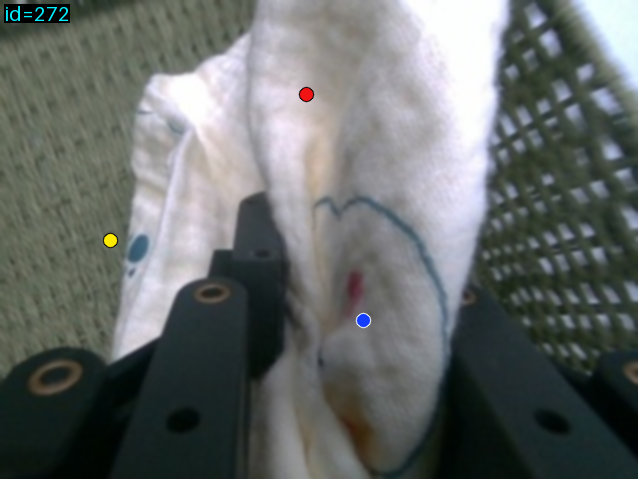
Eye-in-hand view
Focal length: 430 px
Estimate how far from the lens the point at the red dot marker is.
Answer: The point at the red dot marker sits about 9.7 cm away.
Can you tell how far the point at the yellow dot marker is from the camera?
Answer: Close to 21.5 cm.
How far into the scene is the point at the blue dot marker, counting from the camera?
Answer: It's roughly 7.2 cm from the lens.
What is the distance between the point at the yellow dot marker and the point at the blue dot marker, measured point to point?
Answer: Close to 18.3 cm.
